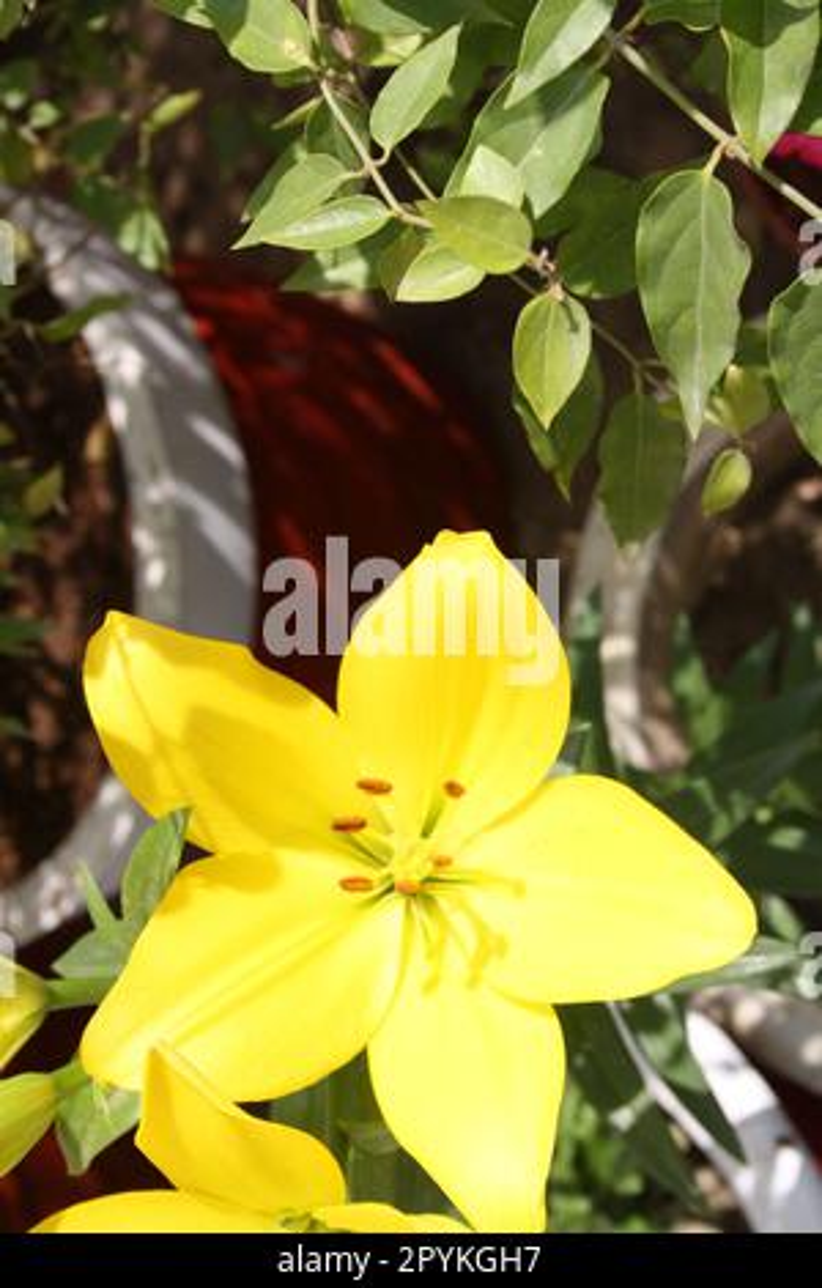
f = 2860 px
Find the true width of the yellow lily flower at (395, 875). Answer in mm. roughly 136 millimeters
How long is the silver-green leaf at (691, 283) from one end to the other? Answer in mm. I'd guess 54 millimeters.
